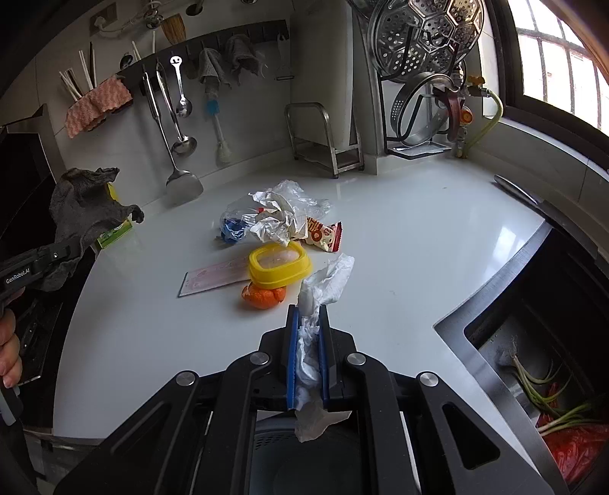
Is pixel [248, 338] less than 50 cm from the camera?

Yes

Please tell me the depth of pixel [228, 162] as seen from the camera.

Its depth is about 58.4 cm.

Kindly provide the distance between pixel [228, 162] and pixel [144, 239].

Best guess: 30.6 cm.

